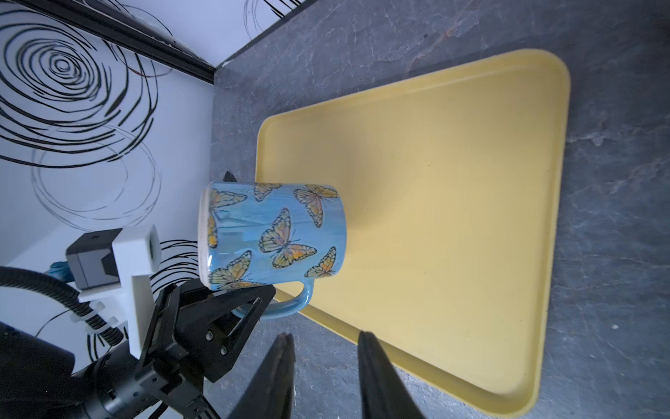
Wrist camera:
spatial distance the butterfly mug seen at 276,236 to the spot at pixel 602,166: 231 mm.
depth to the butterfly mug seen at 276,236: 176 mm.
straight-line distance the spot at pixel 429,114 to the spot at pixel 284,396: 244 mm.
